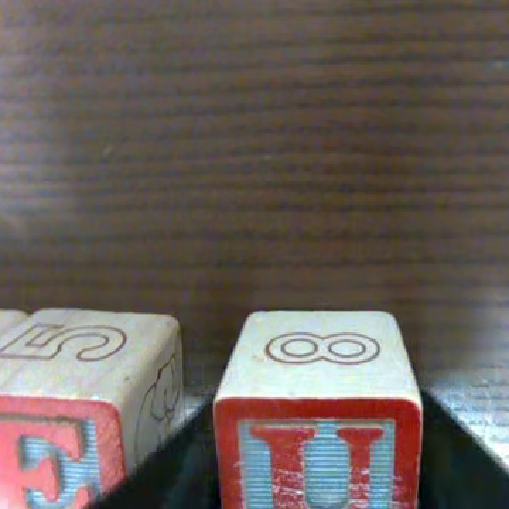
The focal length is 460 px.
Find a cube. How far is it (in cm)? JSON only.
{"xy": [318, 396], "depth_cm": 6.6}
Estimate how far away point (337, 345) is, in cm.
8.0
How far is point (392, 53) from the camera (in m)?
0.080
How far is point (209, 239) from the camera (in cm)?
9.0
